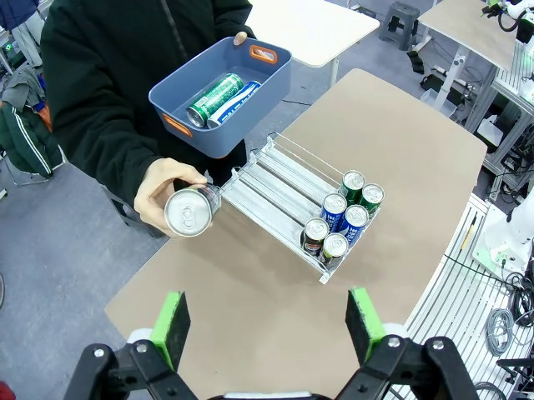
(1) I'd like to know the width of the blue can @ (335, 204).
Solution: 0.046 meters
(2) What's the real length of the blue can @ (335, 204), longest dimension?
Solution: 0.070 meters
